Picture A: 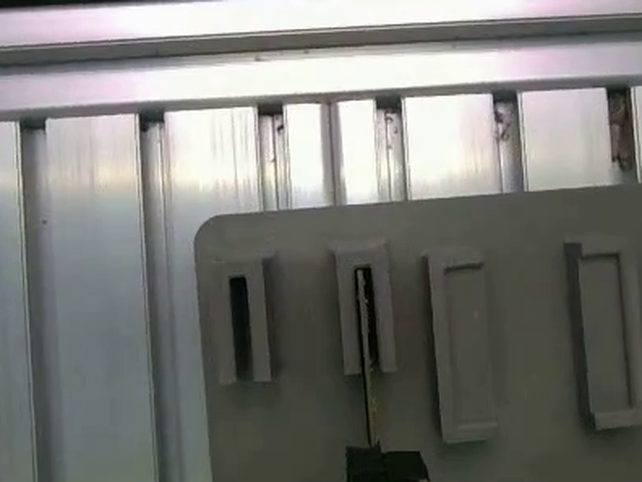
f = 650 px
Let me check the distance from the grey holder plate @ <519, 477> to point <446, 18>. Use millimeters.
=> 154 millimeters
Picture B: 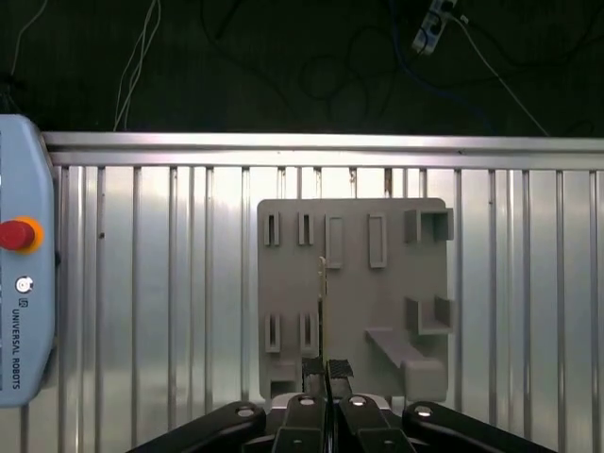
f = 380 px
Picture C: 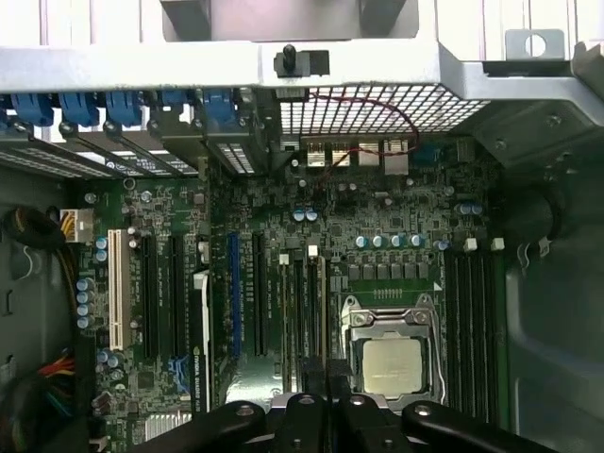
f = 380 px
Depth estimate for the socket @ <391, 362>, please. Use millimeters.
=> 273 millimeters
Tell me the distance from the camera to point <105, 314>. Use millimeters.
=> 275 millimeters
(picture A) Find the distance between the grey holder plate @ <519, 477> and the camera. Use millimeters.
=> 206 millimeters
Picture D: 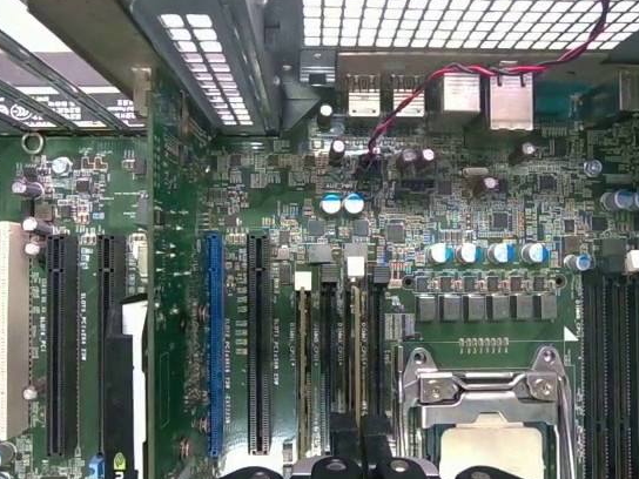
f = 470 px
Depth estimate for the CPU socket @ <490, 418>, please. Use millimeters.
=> 189 millimeters
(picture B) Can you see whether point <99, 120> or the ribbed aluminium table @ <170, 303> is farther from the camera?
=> point <99, 120>
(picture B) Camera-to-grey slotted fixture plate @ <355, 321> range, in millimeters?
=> 407 millimeters
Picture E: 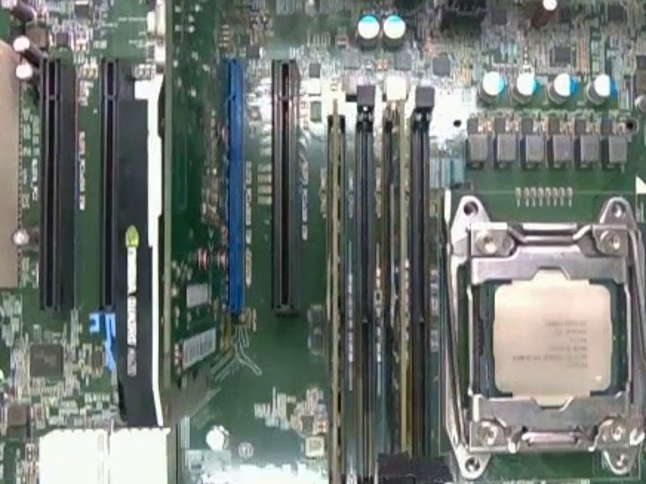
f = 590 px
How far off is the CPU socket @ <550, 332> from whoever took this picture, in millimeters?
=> 204 millimeters
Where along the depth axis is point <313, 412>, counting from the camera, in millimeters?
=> 213 millimeters
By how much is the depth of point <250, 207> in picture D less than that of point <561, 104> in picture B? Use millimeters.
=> 1073 millimeters
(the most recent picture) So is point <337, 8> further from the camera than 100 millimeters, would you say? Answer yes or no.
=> yes
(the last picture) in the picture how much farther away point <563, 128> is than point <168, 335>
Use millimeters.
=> 68 millimeters
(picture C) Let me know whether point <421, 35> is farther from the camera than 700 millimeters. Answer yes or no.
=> no
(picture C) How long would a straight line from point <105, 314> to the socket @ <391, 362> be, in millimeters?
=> 214 millimeters
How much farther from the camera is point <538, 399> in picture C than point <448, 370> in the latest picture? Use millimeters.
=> 44 millimeters
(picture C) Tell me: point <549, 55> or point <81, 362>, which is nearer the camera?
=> point <549, 55>
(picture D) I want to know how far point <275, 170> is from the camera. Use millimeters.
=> 201 millimeters
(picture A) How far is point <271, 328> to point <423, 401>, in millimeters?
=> 55 millimeters
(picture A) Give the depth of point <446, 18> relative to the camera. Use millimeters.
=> 215 millimeters
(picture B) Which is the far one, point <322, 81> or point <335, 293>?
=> point <322, 81>
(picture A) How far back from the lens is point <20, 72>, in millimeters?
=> 219 millimeters
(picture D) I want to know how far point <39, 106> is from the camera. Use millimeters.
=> 169 millimeters
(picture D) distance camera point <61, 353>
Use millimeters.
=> 186 millimeters
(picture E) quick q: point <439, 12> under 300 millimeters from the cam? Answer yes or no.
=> yes
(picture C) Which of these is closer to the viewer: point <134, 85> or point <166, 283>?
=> point <134, 85>
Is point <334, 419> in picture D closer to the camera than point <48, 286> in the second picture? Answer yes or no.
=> yes
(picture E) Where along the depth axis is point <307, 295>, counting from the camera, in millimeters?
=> 215 millimeters
